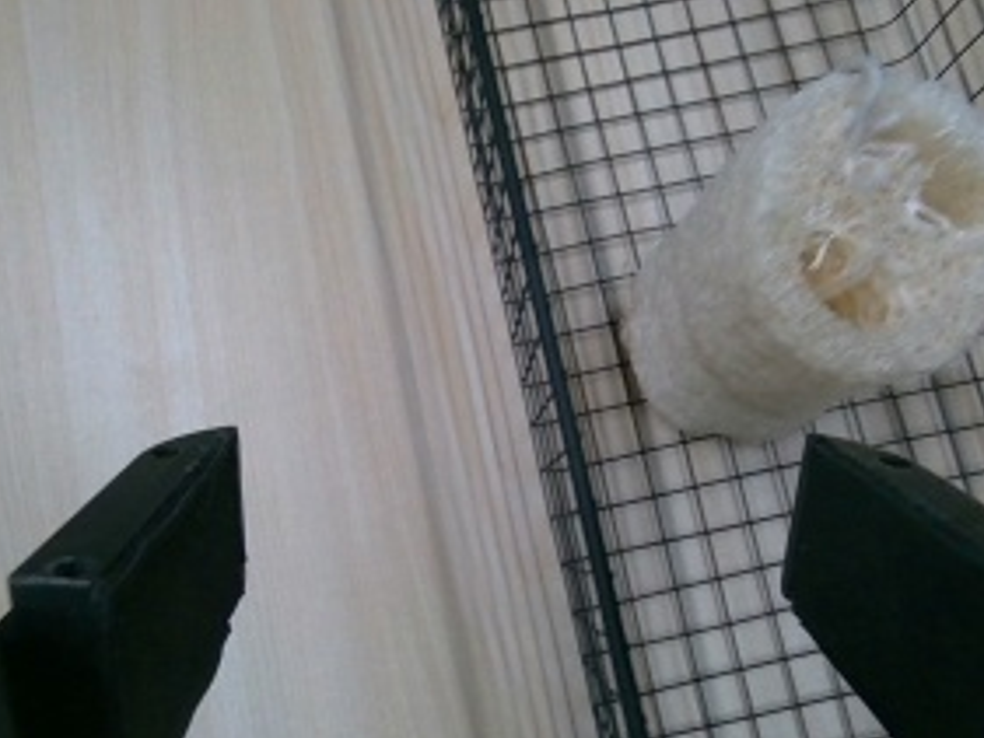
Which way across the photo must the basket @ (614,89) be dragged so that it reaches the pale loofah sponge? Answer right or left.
right
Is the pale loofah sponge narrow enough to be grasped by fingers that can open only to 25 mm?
no
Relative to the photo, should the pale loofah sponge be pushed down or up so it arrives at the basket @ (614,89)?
up
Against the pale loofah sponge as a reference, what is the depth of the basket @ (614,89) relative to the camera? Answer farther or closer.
farther
